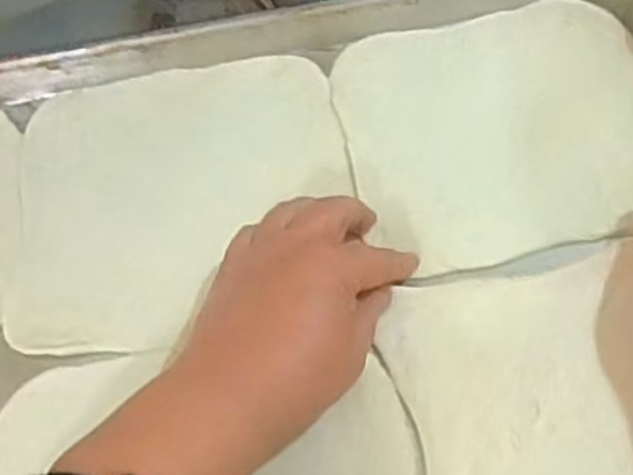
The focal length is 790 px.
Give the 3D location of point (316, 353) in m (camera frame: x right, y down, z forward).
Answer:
(0.001, 0.049, 0.339)

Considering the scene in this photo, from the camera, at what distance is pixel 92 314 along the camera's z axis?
429 mm

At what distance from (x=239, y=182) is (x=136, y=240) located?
66mm

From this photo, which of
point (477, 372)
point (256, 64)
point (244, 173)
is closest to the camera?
point (477, 372)

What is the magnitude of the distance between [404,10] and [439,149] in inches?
4.01

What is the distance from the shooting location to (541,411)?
368 millimetres

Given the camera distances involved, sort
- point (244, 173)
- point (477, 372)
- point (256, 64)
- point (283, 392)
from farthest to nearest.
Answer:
point (256, 64) → point (244, 173) → point (477, 372) → point (283, 392)

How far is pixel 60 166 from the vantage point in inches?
19.05

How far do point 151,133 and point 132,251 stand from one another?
0.263 feet

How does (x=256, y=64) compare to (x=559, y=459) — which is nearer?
(x=559, y=459)

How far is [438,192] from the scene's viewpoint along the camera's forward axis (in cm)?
44.1

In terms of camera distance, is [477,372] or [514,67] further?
[514,67]

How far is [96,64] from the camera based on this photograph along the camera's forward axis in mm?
507

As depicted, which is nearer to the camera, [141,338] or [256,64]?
[141,338]

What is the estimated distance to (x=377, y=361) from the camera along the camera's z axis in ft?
1.274

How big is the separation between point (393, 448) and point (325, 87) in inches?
8.98

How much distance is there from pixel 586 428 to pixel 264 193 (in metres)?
0.210

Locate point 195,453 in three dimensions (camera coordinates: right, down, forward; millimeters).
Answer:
(-43, 79, 295)

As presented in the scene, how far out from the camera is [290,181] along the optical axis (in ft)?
1.475

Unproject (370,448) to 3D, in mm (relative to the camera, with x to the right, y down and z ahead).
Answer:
(26, 98, 369)

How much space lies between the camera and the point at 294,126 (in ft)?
1.550

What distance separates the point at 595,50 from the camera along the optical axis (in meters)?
0.479

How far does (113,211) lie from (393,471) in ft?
0.717
